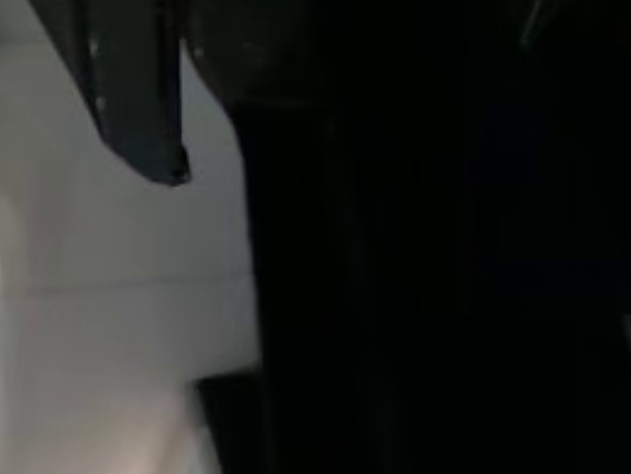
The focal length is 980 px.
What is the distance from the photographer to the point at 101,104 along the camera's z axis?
83mm

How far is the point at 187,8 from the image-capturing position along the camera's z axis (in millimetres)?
69

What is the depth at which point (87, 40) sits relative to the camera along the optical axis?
0.245 feet

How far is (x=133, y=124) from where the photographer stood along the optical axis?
8.5 cm

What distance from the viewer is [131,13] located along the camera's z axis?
2.80 inches

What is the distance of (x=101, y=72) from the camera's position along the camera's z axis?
77mm

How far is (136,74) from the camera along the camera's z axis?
0.077 m
